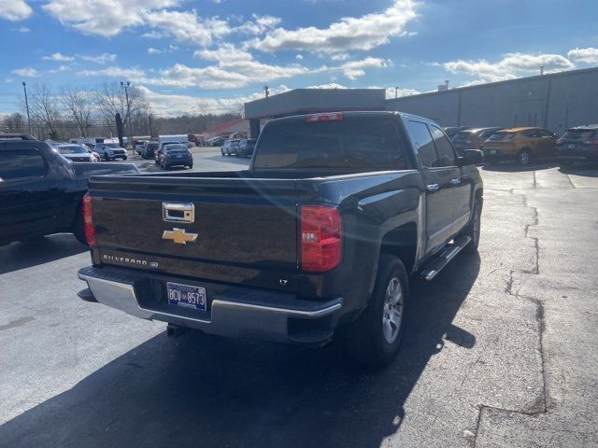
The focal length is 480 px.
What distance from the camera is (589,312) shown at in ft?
15.5

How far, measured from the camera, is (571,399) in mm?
3213

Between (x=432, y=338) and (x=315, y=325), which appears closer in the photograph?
(x=315, y=325)

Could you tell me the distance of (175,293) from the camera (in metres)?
3.40

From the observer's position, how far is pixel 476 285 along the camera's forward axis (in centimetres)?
566

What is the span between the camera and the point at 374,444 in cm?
282

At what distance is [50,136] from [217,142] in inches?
960

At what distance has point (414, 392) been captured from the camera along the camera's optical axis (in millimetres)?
3369

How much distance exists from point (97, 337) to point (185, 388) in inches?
54.5

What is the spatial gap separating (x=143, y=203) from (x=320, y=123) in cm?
213

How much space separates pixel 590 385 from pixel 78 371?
3837 millimetres

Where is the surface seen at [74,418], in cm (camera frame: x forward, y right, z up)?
(317, -148, -129)

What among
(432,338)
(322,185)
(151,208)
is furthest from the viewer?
(432,338)

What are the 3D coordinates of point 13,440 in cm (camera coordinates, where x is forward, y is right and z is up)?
(296, -176, -133)

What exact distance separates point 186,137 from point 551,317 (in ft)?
155

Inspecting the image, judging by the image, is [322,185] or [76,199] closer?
[322,185]

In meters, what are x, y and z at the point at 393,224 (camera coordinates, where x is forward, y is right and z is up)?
(3.67, 0.72, 0.00)

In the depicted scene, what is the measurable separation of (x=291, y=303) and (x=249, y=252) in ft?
1.41

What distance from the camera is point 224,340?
14.3 feet

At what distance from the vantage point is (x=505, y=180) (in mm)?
16688

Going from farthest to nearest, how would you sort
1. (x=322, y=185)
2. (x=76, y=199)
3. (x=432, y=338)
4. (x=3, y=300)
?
(x=76, y=199) → (x=3, y=300) → (x=432, y=338) → (x=322, y=185)

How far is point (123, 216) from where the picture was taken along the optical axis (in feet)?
11.8

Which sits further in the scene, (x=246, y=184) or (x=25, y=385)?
(x=25, y=385)
